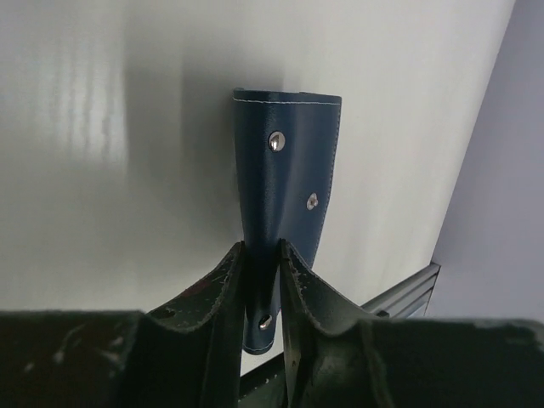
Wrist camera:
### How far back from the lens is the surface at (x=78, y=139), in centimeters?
12.4 cm

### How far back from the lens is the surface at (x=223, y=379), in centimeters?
8.2 cm

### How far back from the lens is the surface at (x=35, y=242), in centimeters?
12.4 cm

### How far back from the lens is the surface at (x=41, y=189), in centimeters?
12.0 cm

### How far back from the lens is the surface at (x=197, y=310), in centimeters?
7.7 cm

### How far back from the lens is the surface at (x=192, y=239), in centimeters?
17.6 cm

